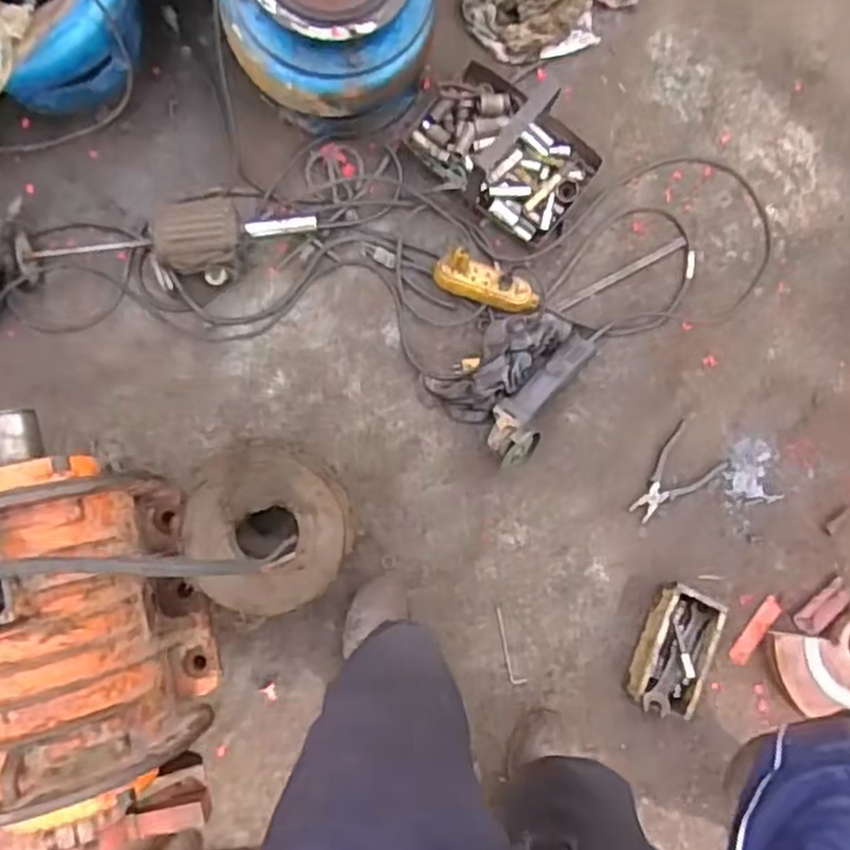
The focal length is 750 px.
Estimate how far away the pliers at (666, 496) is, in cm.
134.9
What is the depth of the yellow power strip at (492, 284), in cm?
132.0
